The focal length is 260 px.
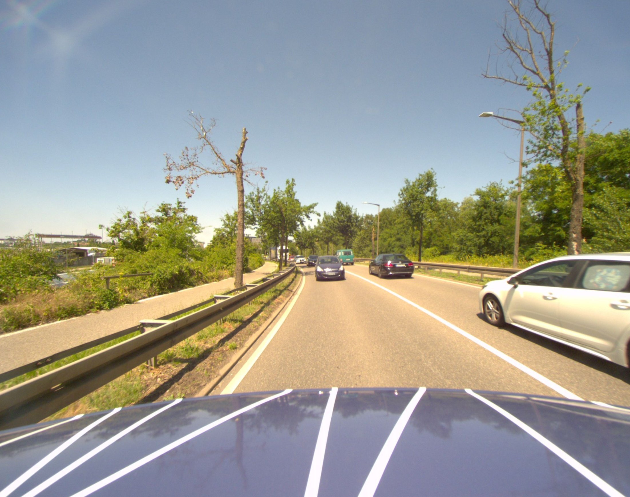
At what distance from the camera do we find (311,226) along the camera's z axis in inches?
2638

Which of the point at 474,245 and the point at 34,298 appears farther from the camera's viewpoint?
the point at 474,245

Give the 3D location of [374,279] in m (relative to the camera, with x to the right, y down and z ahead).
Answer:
(3.75, 1.89, 15.59)

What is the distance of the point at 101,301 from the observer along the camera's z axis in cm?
684

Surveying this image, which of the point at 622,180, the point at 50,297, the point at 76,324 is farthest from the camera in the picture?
the point at 622,180

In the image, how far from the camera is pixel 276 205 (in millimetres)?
17729

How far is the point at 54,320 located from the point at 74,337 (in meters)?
1.10

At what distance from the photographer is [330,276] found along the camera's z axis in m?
14.2

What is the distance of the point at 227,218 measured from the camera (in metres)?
31.3

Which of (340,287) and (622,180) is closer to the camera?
(340,287)

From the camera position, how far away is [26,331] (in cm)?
534

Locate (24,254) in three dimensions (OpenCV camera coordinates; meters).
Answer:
(-7.63, 0.17, 7.55)

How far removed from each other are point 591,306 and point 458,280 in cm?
997

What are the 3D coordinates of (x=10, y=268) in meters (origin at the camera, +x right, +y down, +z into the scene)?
(-7.00, 0.48, 6.63)

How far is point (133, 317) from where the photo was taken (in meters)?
6.80

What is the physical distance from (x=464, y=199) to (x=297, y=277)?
1486 inches

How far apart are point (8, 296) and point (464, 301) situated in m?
11.4

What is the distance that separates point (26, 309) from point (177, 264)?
5.80m

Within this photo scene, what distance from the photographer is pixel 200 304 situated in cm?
741

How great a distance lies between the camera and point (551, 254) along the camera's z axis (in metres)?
17.6

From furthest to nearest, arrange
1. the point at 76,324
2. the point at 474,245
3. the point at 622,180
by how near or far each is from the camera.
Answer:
the point at 474,245
the point at 622,180
the point at 76,324

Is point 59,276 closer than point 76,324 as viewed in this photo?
No

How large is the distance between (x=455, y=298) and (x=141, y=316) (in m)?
9.40
